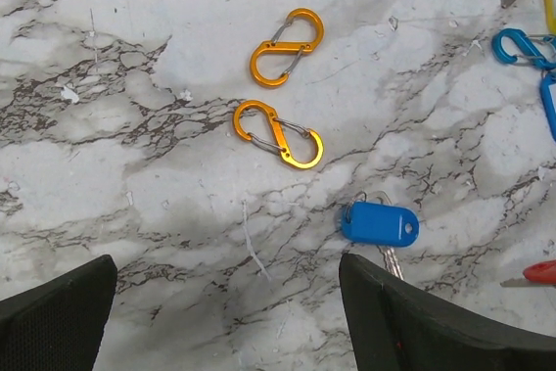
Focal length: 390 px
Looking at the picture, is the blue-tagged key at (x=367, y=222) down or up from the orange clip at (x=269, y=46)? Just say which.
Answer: Down.
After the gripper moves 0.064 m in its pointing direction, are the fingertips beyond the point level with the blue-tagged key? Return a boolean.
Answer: True
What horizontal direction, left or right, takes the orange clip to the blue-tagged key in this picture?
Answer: Right.
